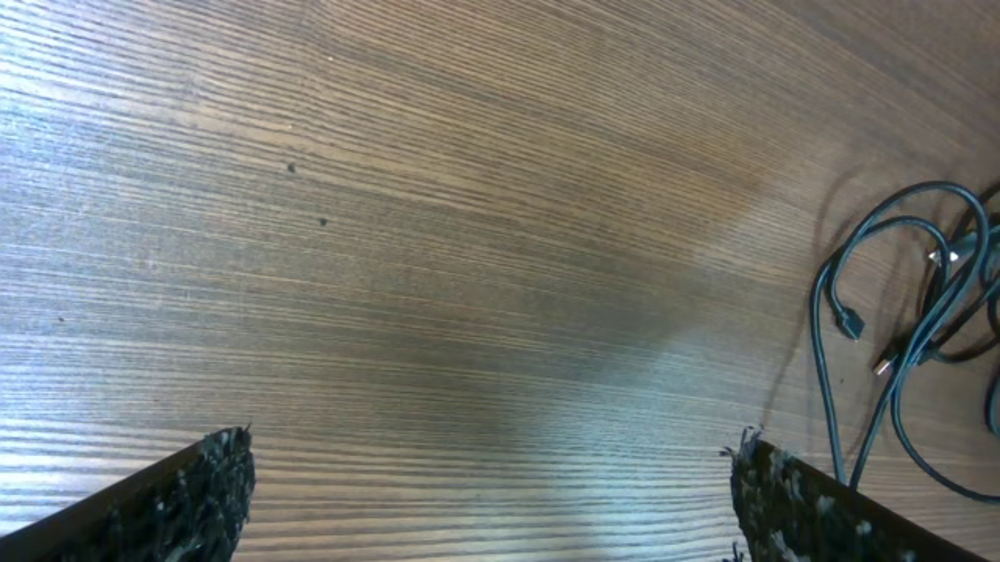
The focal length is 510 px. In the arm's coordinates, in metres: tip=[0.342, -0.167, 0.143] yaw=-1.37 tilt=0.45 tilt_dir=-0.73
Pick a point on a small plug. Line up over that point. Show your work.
Small plug: at (849, 320)
Going straight down, the gripper lands at: (378, 293)
Gap right in the image ≈ 0.327 m
Gap up in the image ≈ -0.042 m
Image right, in the arm's axes = (cos(yaw), sin(yaw)) = (cos(-1.37), sin(-1.37)) = (0.199, -0.980)
Image up, in the arm's axes = (-sin(yaw), cos(yaw)) = (0.980, 0.199)
Move = gap right × image right + gap up × image up = 0.327 × (0.199, -0.980) + (-0.042) × (0.980, 0.199) = (0.024, -0.329) m
New position = tip + move = (0.342, -0.167) + (0.024, -0.329) = (0.366, -0.496) m
Distance to move = √(0.024² + (-0.329)²) = 0.330 m
Lined up already (within 0.02 m)? 0.330 ≥ 0.02, so no
